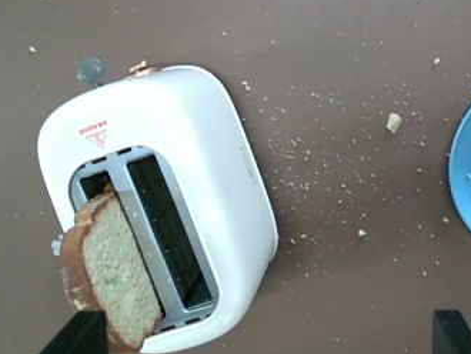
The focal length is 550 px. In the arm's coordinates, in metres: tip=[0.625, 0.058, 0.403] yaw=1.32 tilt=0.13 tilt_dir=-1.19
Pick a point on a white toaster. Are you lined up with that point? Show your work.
White toaster: at (157, 134)
Where the gripper would land: (339, 108)
Gap right in the image ≈ -0.130 m
Gap up in the image ≈ 0.006 m (measured in the arm's xy plane; from this camera angle, the point appears below the landing spot)
Image right, in the arm's axes = (cos(yaw), sin(yaw)) = (cos(1.32), sin(1.32)) = (0.248, 0.969)
Image up, in the arm's axes = (-sin(yaw), cos(yaw)) = (-0.969, 0.248)
Move = gap right × image right + gap up × image up = -0.130 × (0.248, 0.969) + 0.006 × (-0.969, 0.248) = (-0.038, -0.124) m
Goal = tip + move = (0.625, 0.058) + (-0.038, -0.124) = (0.587, -0.066) m
Length of the move = √((-0.038)² + (-0.124)²) = 0.130 m
Lined up (within 0.02 m)? 0.130 ≥ 0.02, so no
